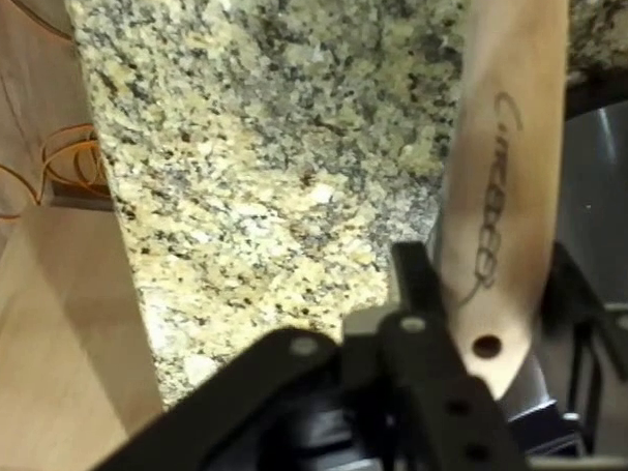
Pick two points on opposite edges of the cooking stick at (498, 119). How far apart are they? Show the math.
Actual size ~ 2.0 cm
Edge pixels: (460, 114), (562, 128)
Size in the image = sqrt((562 - 460)**2 + (128 - 114)**2) = 103 px
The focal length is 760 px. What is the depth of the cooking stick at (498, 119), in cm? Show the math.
Depth = focal length * actual size / size in the image = 760 * 2.0 / 103 = 14.8 cm
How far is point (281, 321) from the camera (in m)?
0.576
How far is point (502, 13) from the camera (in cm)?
14.6
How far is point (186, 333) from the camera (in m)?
0.599
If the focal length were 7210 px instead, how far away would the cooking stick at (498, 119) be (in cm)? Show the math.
Depth = focal length * actual size / size in the image = 7210 * 2.0 / 103 = 140.0 cm
